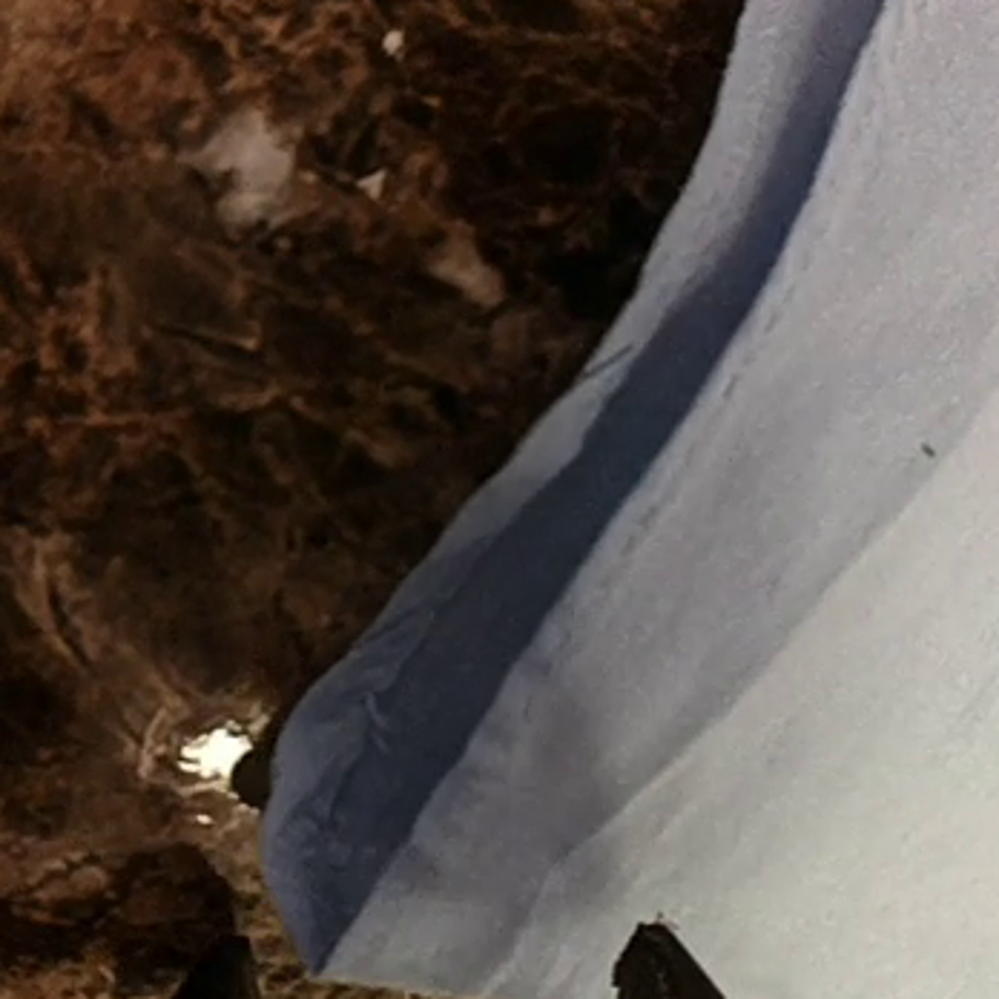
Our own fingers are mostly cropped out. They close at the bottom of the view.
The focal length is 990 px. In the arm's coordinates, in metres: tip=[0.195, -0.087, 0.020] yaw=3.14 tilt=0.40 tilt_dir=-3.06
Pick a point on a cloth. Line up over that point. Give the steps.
Cloth: pixel (894, 635)
Where the gripper would land: (407, 912)
Gap right in the picture ~ 0.065 m
Gap up in the picture ~ 0.019 m
Picture right, in the arm's axes = (cos(yaw), sin(yaw)) = (cos(3.14), sin(3.14)) = (-1.000, 0.002)
Picture up, in the arm's axes = (-sin(yaw), cos(yaw)) = (-0.002, -1.000)
Move = gap right * picture right + gap up * picture up = 0.065 * (-1.000, 0.002) + 0.019 * (-0.002, -1.000) = (-0.065, -0.019) m
Goal = tip + move = (0.195, -0.087) + (-0.065, -0.019) = (0.130, -0.106) m
Length of the move = sqrt((-0.065)**2 + (-0.019)**2) = 0.068 m
Already lined up (within 0.02 m)? 0.068 >= 0.02, so no
